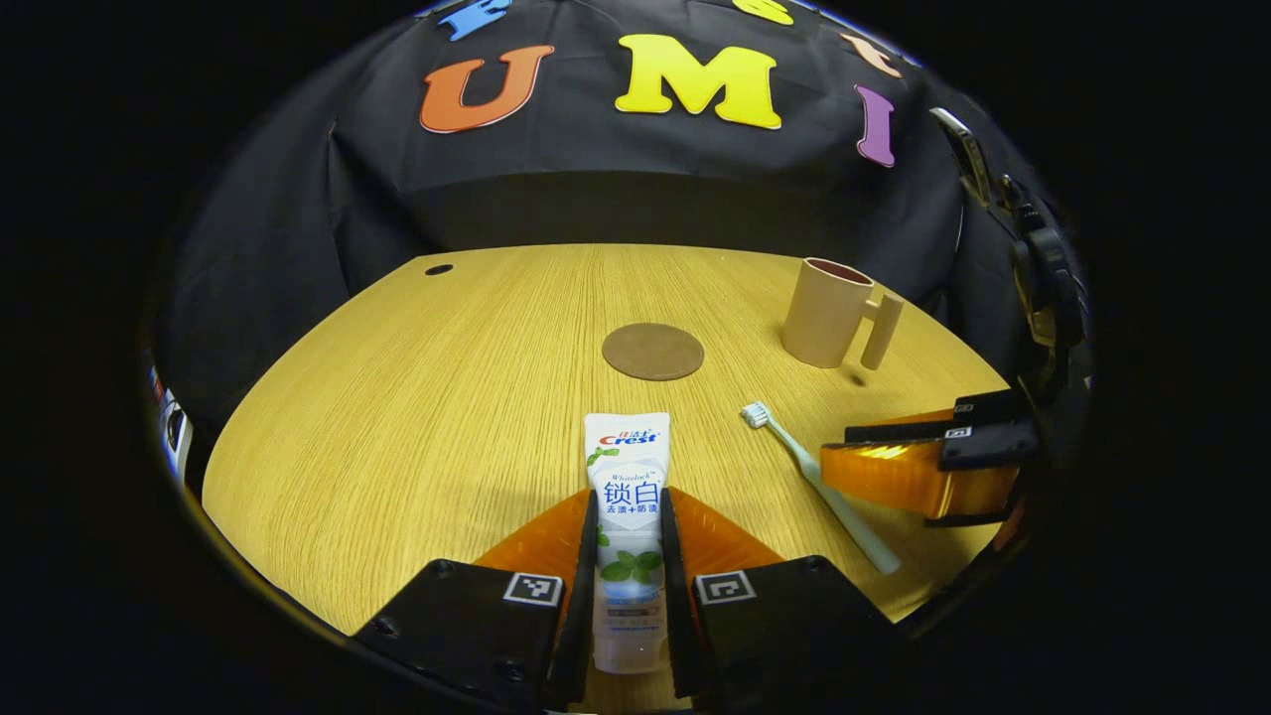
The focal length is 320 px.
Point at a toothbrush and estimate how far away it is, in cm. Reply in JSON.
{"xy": [757, 413], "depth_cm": 20.9}
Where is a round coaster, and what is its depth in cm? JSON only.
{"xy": [650, 351], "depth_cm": 27.2}
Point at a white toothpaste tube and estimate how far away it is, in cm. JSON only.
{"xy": [629, 438], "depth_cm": 15.1}
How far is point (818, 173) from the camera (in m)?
0.478
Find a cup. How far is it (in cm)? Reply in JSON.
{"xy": [831, 304], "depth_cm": 22.7}
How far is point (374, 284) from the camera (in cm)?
40.9
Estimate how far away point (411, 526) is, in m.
0.121
